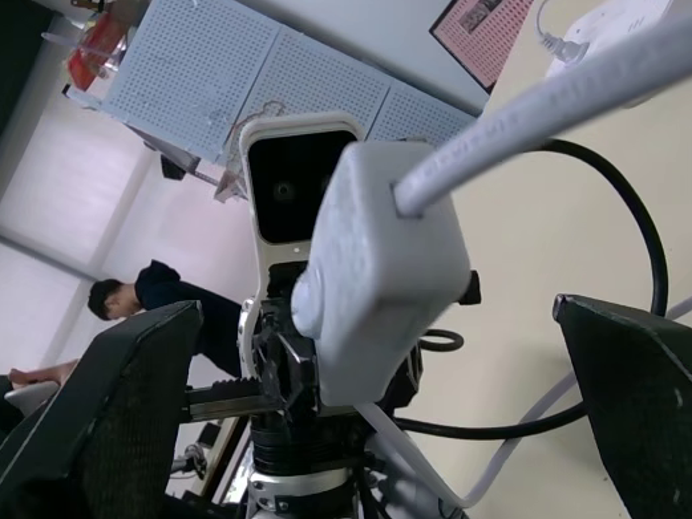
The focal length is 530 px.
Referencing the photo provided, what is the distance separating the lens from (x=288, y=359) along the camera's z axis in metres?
0.124

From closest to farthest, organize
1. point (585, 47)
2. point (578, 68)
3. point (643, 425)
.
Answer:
1. point (578, 68)
2. point (643, 425)
3. point (585, 47)

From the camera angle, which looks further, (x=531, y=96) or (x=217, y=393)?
(x=217, y=393)

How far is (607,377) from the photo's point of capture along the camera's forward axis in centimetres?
8.5

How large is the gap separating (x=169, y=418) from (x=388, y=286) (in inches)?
1.72

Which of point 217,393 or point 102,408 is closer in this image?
point 102,408

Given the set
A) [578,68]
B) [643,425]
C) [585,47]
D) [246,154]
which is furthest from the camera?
[585,47]

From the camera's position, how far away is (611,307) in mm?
90

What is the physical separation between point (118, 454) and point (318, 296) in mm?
37

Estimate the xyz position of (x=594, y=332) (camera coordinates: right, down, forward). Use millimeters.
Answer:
(42, 12, 89)

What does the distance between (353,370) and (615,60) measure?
0.200 feet

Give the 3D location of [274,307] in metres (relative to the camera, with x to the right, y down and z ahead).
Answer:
(-0.026, 0.017, 0.187)

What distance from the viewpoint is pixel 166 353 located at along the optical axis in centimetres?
8.2

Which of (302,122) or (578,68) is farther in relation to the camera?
(302,122)

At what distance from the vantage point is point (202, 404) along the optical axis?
7.54 inches

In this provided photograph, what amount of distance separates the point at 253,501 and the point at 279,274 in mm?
133

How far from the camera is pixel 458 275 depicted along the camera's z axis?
0.223ft

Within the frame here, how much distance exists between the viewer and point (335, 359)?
0.088 m

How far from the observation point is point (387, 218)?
0.223 feet

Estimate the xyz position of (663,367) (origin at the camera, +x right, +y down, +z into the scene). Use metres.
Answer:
(0.043, 0.015, 0.071)

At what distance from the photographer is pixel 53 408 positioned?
61 millimetres

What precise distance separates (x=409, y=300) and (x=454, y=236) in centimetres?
1.1
